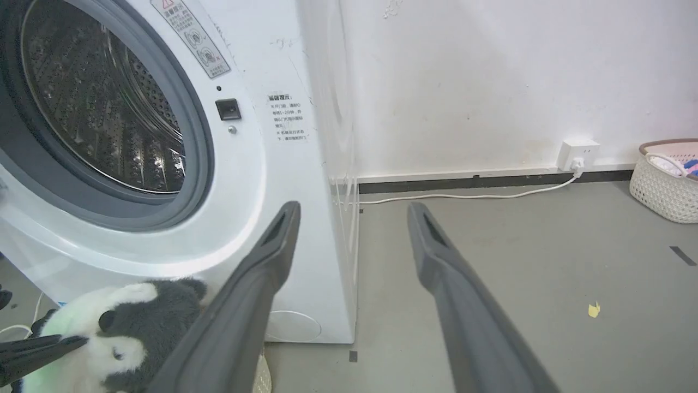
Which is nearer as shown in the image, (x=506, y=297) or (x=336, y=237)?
(x=336, y=237)

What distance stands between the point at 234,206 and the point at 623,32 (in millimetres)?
995

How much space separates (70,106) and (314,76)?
1.556 feet

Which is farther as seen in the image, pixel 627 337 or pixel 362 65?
pixel 362 65

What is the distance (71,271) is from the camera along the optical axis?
17.67 inches

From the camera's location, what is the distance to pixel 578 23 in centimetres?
63.3

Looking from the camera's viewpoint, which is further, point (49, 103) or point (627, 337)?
point (627, 337)

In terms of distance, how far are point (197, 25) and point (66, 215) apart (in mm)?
389

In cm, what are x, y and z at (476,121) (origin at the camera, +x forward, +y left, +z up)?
(78.2, -38.3, 21.4)

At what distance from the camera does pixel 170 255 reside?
0.42 metres

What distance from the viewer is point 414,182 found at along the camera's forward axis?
0.90 meters

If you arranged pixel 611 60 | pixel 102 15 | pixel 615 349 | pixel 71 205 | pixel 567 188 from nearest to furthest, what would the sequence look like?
pixel 102 15
pixel 71 205
pixel 615 349
pixel 611 60
pixel 567 188

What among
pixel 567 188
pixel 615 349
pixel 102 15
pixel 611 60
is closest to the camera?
pixel 102 15

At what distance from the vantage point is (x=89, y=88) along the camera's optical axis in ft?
1.47

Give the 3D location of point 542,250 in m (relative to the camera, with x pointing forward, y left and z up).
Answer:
(0.669, -0.498, -0.143)

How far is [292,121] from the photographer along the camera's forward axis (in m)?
0.27

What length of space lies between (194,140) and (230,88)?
7.9 centimetres

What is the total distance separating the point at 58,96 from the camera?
0.41 meters

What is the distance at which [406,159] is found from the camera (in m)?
0.87

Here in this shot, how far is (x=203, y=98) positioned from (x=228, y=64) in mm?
49

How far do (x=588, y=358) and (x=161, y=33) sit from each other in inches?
31.26

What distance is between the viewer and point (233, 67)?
25.9 centimetres

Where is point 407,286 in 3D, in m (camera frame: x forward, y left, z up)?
(0.635, -0.144, -0.220)
